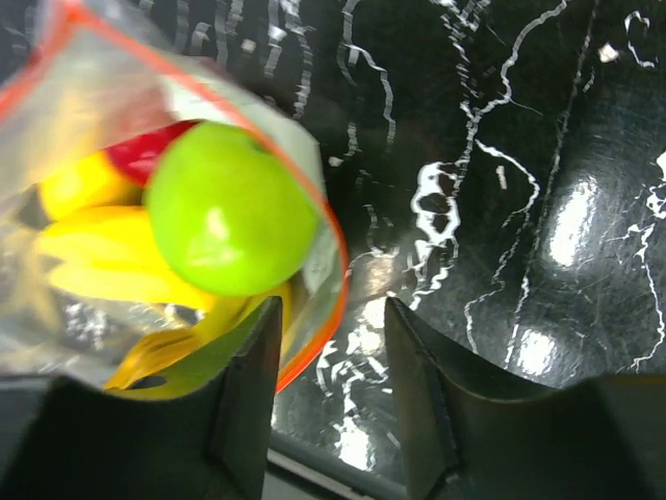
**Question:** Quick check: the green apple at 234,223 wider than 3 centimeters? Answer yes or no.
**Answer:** yes

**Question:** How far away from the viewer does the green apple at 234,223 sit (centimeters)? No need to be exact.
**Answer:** approximately 17 centimeters

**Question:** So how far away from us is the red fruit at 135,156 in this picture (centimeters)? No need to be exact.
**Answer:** approximately 22 centimeters

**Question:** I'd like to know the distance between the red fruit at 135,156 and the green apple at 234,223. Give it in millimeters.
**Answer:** approximately 90 millimeters

